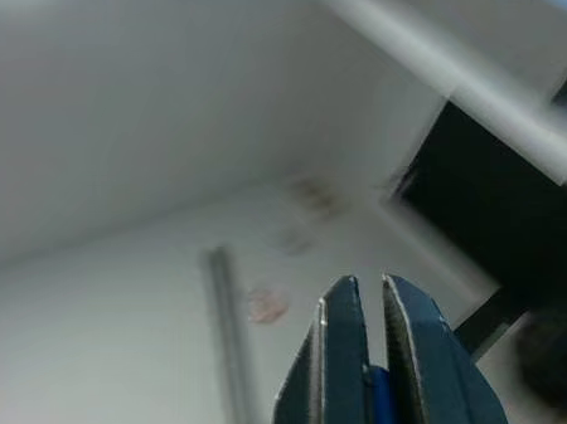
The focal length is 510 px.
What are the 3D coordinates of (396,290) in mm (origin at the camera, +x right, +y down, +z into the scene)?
(22, 15, 95)

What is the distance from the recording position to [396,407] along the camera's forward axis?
75 millimetres

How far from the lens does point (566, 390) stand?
880 mm

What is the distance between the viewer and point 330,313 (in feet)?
0.289

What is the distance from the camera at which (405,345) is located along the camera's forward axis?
82 millimetres

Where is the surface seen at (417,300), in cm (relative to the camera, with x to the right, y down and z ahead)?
(2.5, 1.6, 9.2)

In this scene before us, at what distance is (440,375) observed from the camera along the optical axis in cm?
7.4

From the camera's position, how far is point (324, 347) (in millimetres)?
80

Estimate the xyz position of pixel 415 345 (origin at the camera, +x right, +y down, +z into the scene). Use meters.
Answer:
(0.021, 0.021, 0.080)

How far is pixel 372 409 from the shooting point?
0.073m

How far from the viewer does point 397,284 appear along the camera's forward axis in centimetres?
9.7

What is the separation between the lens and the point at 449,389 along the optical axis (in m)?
0.072
